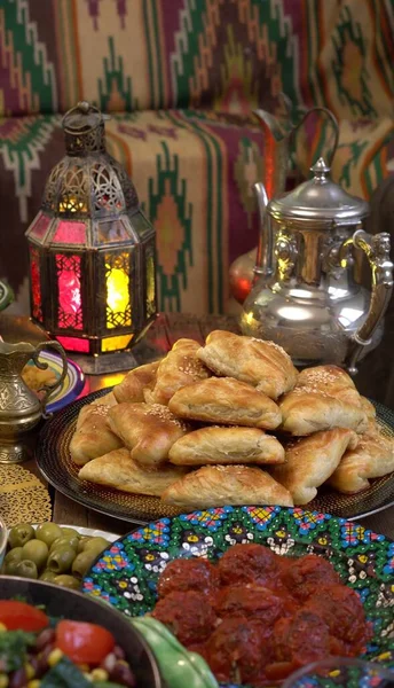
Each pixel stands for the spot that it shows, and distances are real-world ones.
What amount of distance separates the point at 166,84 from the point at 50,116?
0.39 m

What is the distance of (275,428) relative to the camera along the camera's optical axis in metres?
1.20

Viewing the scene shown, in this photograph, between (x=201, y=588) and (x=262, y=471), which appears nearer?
(x=201, y=588)

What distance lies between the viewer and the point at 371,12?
2971mm

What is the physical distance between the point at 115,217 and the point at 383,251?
0.49 metres

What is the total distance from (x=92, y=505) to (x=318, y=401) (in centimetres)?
32

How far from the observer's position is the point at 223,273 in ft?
9.89

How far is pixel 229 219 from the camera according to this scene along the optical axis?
2.96m

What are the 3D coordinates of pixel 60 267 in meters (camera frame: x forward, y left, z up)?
(1.67, 0.25, 0.14)

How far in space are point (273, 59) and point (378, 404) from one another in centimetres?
188

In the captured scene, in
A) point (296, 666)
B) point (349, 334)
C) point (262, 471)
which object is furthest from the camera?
point (349, 334)

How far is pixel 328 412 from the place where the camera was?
1218mm

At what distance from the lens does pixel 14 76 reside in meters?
2.85

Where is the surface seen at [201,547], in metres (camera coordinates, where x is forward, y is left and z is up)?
(1.02, 0.00, -0.22)

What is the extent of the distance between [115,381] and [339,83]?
5.82 feet

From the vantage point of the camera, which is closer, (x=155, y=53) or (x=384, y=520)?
(x=384, y=520)

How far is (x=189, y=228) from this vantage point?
9.69 feet

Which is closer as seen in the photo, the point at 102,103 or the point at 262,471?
the point at 262,471

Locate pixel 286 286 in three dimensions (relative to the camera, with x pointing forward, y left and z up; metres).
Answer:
(1.63, -0.16, 0.10)

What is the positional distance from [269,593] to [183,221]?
7.09 feet

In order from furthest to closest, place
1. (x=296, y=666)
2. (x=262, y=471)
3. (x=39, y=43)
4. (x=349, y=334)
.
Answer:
(x=39, y=43) → (x=349, y=334) → (x=262, y=471) → (x=296, y=666)

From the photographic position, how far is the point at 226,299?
10.1ft

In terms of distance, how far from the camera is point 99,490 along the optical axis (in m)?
1.21
